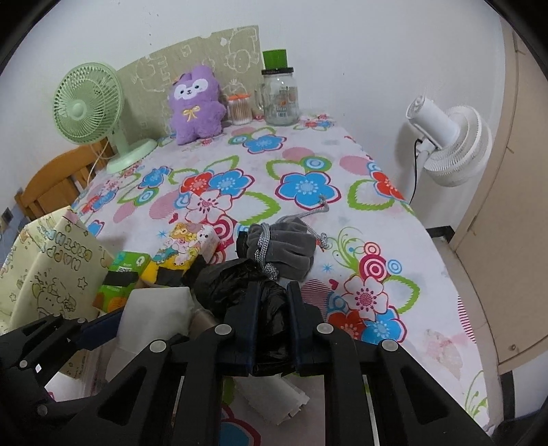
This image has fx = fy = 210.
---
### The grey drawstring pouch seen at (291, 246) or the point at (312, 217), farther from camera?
point at (312, 217)

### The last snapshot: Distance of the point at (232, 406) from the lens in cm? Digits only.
11.0

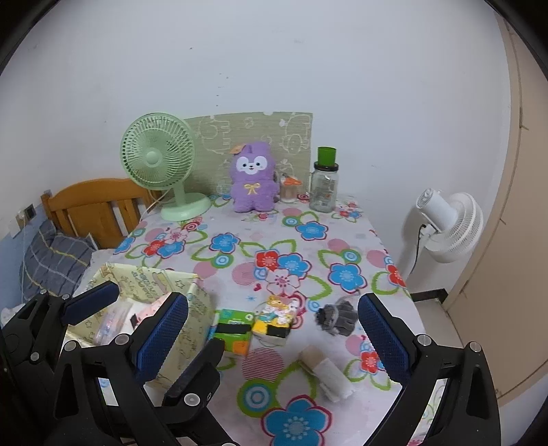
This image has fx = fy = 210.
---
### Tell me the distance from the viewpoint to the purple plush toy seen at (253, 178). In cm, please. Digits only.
59.7

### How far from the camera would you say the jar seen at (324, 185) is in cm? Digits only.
57.9

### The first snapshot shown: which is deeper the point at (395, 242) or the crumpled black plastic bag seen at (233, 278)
point at (395, 242)

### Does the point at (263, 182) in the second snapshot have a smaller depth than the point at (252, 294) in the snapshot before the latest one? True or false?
false

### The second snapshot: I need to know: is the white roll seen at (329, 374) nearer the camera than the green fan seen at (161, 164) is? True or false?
true

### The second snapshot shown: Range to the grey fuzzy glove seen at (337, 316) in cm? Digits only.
28.4

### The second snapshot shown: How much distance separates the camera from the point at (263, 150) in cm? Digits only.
62.8

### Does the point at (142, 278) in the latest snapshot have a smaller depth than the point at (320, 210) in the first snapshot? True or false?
false

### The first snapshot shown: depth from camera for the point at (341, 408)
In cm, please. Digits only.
4.0

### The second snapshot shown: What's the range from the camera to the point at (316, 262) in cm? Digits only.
44.0

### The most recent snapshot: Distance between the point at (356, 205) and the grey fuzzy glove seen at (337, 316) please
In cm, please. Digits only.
47.5

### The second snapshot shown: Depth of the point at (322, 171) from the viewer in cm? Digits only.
56.1

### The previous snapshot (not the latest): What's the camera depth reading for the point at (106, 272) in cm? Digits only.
18.8

